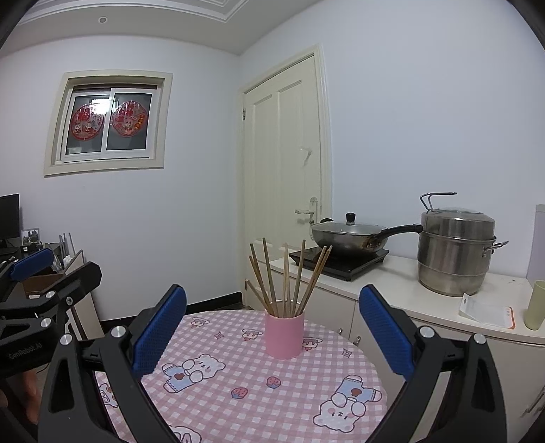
The picture puts the spot at (119,321) at a depth of 1.32 m.
The camera is separated from the spot at (177,139) by 1.56 m.
The spot at (360,240) sits 0.69 m from the camera.
